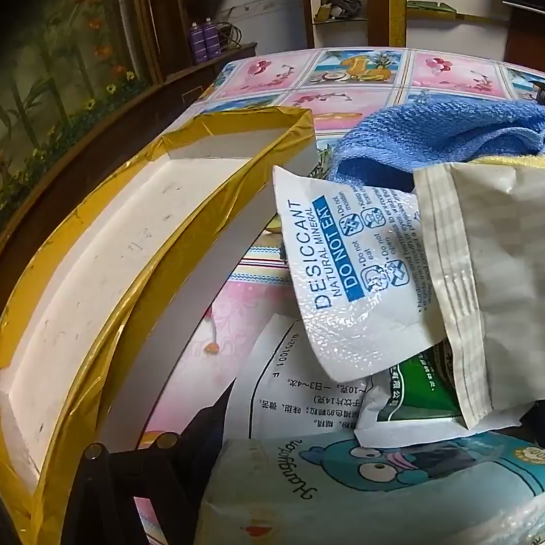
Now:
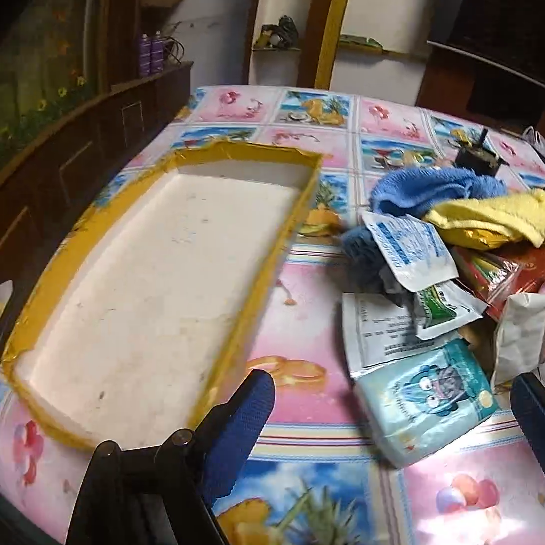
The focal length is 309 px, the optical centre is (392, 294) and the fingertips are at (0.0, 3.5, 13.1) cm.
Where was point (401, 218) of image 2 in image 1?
[375, 188]
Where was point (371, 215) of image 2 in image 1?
[313, 183]
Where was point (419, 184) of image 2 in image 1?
[449, 128]
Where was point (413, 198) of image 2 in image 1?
[445, 157]
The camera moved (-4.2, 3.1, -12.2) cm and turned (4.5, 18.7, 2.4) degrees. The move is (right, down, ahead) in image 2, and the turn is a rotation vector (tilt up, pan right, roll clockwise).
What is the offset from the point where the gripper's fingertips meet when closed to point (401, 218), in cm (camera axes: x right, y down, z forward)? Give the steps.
Same point in image 1: (375, 188)
Lens distortion: small
Without the rotation = (375, 188) rotated by (-4.5, -18.7, -2.4) degrees = (266, 211)
Shift in x = 266 - 401 = -135 px
Pixels from centre = 266 - 392 = -126 px
Depth = (focal length × move right - pixels from centre × move ahead) / shift = (309 × (-4.2) - (-126) × (-12.2)) / (-135) = (-1297.8 - 1537.2) / (-135) = -2835 / (-135) = 21.0 cm
Right of the camera = (x - centre x) × depth / focal length = (401 - 392) × 21.0 / 309 = 0.6 cm
Down from the camera = (y - centre y) × depth / focal length = (218 - 294) × 21.0 / 309 = -5.2 cm
From the fingertips = (right, down, depth) - fingertips = (0.6, -5.2, 21.0) - (0.0, 3.5, 13.1) = (0.6, -8.7, 7.9) cm
If I closed now, would that point be between the fingertips? no
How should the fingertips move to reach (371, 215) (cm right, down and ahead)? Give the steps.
Same point in image 1: (313, 183)
Lens distortion: small
Without the rotation = (313, 183) rotated by (-4.5, -18.7, -2.4) degrees = (190, 201)
Shift in x = 190 - 371 = -181 px
Pixels from centre = 190 - 392 = -202 px
Depth = (focal length × move right - pixels from centre × move ahead) / shift = (309 × (-4.2) - (-202) × (-12.2)) / (-181) = (-1297.8 - 2464.4) / (-181) = -3762.2 / (-181) = 20.8 cm
Right of the camera ≈ -1.4 cm
Down from the camera ≈ -5.5 cm
From the fingertips = (right, down, depth) - fingertips = (-1.4, -5.5, 20.8) - (0.0, 3.5, 13.1) = (-1.4, -9.0, 7.7) cm
If I closed now, would that point be between the fingertips? no
